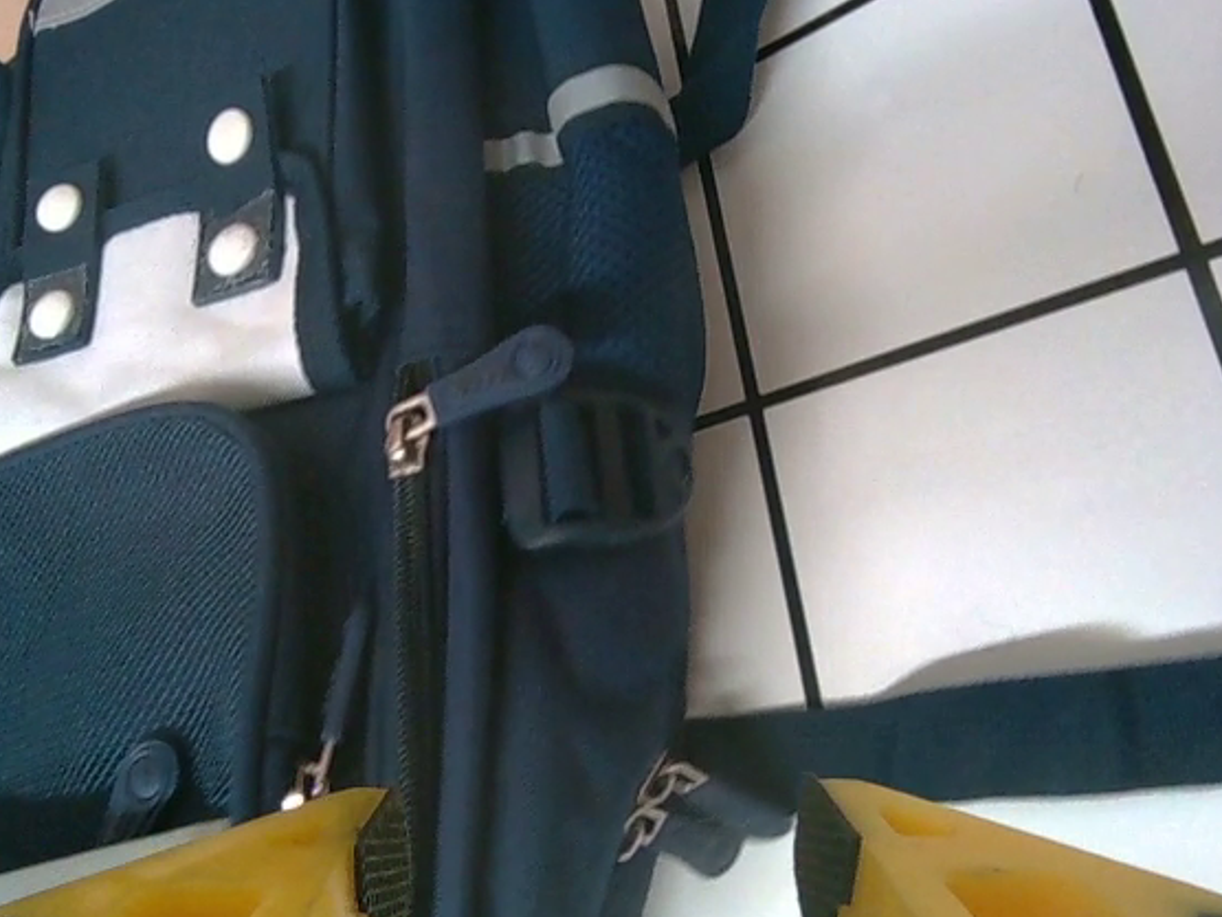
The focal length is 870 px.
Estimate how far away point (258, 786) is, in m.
0.16
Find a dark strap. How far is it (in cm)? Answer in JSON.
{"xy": [1201, 720], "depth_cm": 16.5}
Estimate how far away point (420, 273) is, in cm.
18.2
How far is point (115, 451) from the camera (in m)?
0.20
